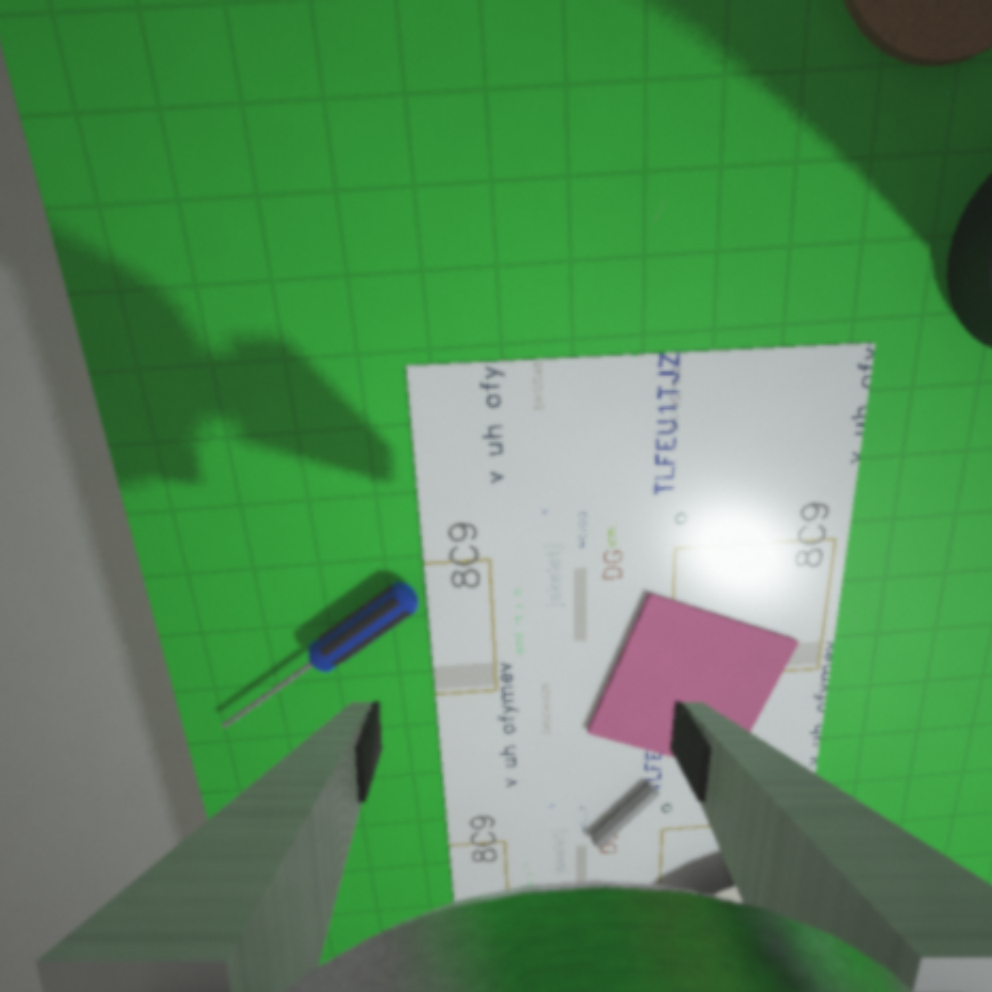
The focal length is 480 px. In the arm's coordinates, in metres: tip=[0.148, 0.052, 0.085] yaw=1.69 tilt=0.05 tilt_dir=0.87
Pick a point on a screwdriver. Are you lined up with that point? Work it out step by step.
Screwdriver: at (350, 634)
Going straight down, the gripper lands at: (500, 561)
Offset right in the picture ≈ -0.073 m
Offset up in the picture ≈ -0.032 m
Picture right, in the arm's axes = (cos(yaw), sin(yaw)) = (cos(1.69), sin(1.69)) = (-0.119, 0.993)
Picture up, in the arm's axes = (-sin(yaw), cos(yaw)) = (-0.993, -0.119)
Move = offset right × picture right + offset up × picture up = -0.073 × (-0.119, 0.993) + (-0.032) × (-0.993, -0.119) = (0.040, -0.069) m
Goal = tip + move = (0.148, 0.052) + (0.040, -0.069) = (0.188, -0.017) m
Distance to move = √(0.040² + (-0.069)²) = 0.080 m
Lined up (within 0.02 m)? 0.080 ≥ 0.02, so no
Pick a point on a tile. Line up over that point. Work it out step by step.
Tile: at (688, 670)
Going straight down, the gripper lands at: (500, 561)
Offset right in the picture ≈ 0.102 m
Offset up in the picture ≈ -0.062 m
Picture right, in the arm's axes = (cos(yaw), sin(yaw)) = (cos(1.69), sin(1.69)) = (-0.119, 0.993)
Picture up, in the arm's axes = (-sin(yaw), cos(yaw)) = (-0.993, -0.119)
Move = offset right × picture right + offset up × picture up = 0.102 × (-0.119, 0.993) + (-0.062) × (-0.993, -0.119) = (0.049, 0.109) m
Goal = tip + move = (0.148, 0.052) + (0.049, 0.109) = (0.197, 0.161) m
Distance to move = √(0.049² + 0.109²) = 0.120 m
Lined up to begin with (within 0.02 m)? 0.120 ≥ 0.02, so no
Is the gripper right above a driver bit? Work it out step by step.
Driver bit: at (624, 816)
Going straight down, the gripper lands at: (500, 561)
Offset right in the picture ≈ 0.073 m
Offset up in the picture ≈ -0.154 m
Picture right, in the arm's axes = (cos(yaw), sin(yaw)) = (cos(1.69), sin(1.69)) = (-0.119, 0.993)
Picture up, in the arm's axes = (-sin(yaw), cos(yaw)) = (-0.993, -0.119)
Move = offset right × picture right + offset up × picture up = 0.073 × (-0.119, 0.993) + (-0.154) × (-0.993, -0.119) = (0.144, 0.091) m
Goal = tip + move = (0.148, 0.052) + (0.144, 0.091) = (0.292, 0.143) m
Distance to move = √(0.144² + 0.091²) = 0.170 m
Lined up (within 0.02 m)? 0.170 ≥ 0.02, so no
